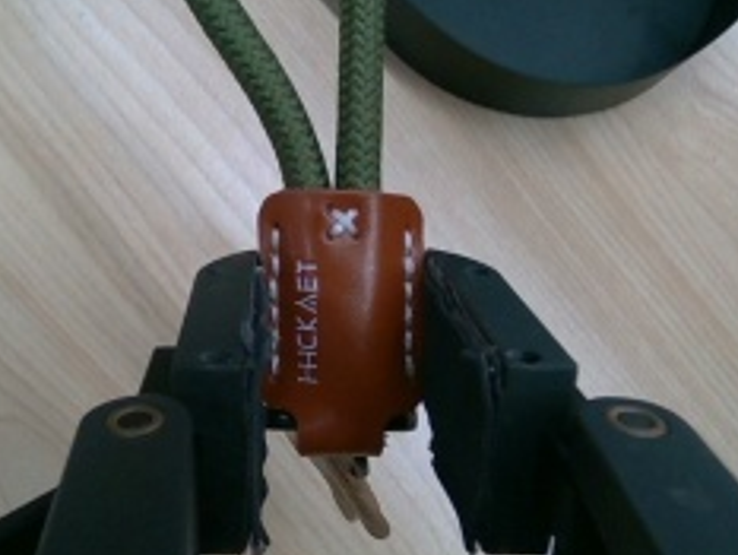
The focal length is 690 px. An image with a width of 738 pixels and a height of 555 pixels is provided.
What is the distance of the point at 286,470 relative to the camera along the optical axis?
219 millimetres

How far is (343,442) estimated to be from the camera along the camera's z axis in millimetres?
98

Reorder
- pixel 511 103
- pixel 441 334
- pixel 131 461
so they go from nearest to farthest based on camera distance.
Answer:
pixel 131 461, pixel 441 334, pixel 511 103

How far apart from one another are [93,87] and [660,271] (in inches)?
8.20

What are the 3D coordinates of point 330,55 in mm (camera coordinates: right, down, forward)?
(-14, -79, 245)

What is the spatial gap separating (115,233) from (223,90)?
62 mm

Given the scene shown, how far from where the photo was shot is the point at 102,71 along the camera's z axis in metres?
0.228

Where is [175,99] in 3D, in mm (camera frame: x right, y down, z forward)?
(-67, -61, 231)

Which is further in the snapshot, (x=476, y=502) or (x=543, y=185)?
(x=543, y=185)

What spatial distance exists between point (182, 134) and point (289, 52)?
4.9 cm

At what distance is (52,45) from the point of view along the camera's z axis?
0.225 meters

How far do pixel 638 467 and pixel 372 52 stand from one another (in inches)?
2.70

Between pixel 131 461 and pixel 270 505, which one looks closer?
pixel 131 461

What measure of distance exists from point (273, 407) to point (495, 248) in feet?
0.526

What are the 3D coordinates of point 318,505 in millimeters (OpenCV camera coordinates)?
(-17, 73, 219)

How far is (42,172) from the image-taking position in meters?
0.218

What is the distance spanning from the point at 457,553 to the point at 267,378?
0.155 m

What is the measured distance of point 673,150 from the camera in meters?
0.265

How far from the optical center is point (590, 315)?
248 mm

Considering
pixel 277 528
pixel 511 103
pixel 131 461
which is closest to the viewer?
pixel 131 461

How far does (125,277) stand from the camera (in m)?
0.218

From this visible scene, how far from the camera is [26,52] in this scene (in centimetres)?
22.3

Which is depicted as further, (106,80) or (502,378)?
(106,80)
